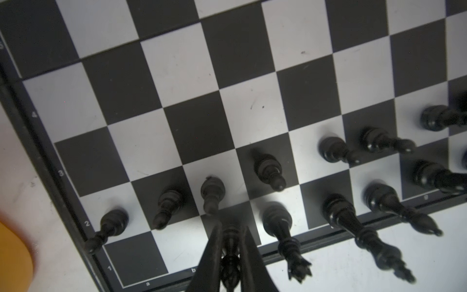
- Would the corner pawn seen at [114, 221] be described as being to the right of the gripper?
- no
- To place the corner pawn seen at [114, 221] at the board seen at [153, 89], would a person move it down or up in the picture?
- up
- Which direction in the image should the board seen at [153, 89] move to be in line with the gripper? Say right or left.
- right
